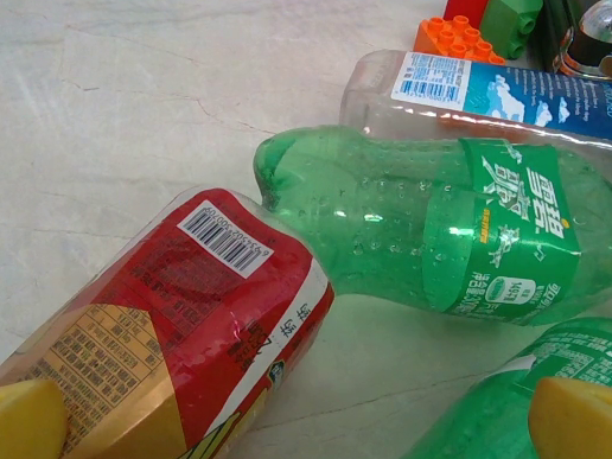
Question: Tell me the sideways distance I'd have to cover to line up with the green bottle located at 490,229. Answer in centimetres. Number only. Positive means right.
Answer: 5.7

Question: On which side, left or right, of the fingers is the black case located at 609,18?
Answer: right

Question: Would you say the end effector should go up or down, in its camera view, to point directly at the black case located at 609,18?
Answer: up

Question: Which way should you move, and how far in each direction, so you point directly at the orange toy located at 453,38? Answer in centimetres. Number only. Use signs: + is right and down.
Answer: 9.5, -5.4

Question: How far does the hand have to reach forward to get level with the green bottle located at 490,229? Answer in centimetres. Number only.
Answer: 5.3

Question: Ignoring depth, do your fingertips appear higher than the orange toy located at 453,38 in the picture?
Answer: no

